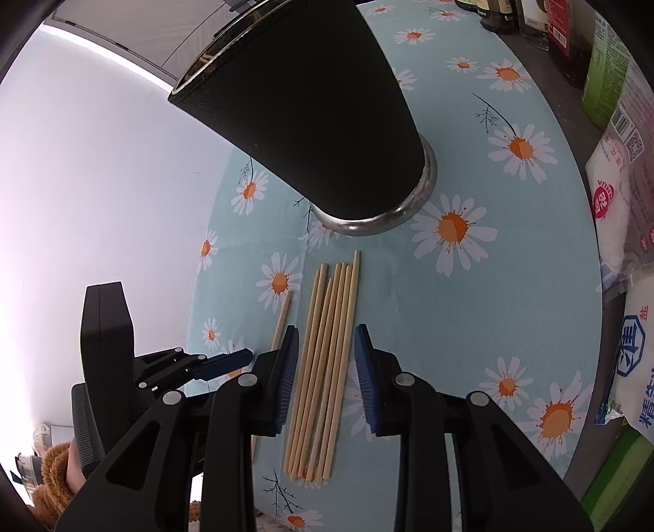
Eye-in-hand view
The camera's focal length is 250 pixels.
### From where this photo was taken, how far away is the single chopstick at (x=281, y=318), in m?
approximately 0.217 meters

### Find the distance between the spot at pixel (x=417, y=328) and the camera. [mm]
approximately 158 millimeters

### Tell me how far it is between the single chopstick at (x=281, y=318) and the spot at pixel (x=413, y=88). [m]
approximately 0.267 meters

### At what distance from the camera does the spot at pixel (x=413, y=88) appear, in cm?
approximately 19.8 centimeters

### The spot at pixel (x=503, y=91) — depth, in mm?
approximately 145 millimeters

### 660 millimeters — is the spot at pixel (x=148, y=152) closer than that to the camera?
no

